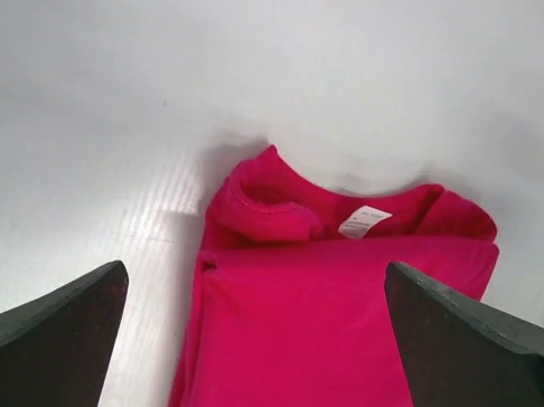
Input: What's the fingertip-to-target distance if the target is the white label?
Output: 6.4 inches
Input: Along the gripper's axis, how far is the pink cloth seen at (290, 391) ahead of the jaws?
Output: 0.7 inches
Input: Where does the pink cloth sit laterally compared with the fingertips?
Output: right: 1.1 inches
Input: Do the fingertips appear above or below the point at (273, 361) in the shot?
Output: above
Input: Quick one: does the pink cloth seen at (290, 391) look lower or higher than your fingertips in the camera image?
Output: lower
